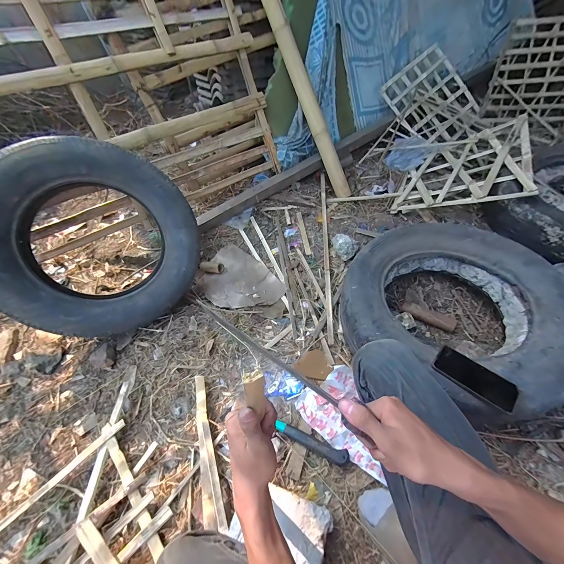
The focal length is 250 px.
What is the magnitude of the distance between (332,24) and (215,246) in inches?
46.34

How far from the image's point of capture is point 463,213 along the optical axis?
1160mm

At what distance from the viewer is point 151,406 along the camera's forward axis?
75.0 cm

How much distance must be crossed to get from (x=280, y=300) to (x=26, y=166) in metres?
0.835

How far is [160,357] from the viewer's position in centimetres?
85.1

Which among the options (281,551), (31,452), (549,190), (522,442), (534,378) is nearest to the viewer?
(281,551)

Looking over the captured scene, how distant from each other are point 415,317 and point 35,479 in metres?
1.181

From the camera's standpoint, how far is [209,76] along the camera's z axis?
1.231 meters

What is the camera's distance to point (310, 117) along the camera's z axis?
121.0cm

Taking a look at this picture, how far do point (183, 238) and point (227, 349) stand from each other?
418mm

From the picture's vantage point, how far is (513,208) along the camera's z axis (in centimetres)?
95.5

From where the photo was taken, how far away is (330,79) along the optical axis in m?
1.277

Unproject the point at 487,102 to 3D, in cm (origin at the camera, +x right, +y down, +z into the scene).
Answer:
(124.8, -108.8, 153.6)

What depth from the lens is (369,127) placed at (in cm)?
149.6

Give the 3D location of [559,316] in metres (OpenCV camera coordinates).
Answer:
(0.703, 0.086, 0.641)

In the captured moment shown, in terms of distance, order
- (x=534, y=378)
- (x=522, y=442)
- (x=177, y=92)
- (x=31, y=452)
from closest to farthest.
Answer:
(x=534, y=378), (x=522, y=442), (x=31, y=452), (x=177, y=92)

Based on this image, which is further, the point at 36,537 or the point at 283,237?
the point at 283,237

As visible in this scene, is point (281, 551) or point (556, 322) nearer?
point (281, 551)

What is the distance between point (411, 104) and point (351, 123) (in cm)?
33.6

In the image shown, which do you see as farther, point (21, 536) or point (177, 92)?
point (177, 92)

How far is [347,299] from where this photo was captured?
758mm

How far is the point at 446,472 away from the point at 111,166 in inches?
39.03

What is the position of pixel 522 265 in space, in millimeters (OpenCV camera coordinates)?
(705, -50, 742)
